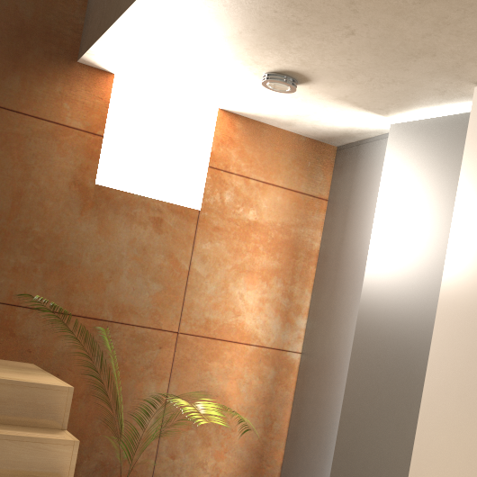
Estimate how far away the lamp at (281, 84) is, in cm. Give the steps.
Endpoints: (262, 79), (297, 86)
Actual size ≈ 17.5 cm
Apparent size = √((297 − 262)² + (86 − 79)²) = 36 px
Focal length ≈ 800 px
Depth = focal length × actual size / apparent size = 800 × 17.5 / 36 = 388.9 cm
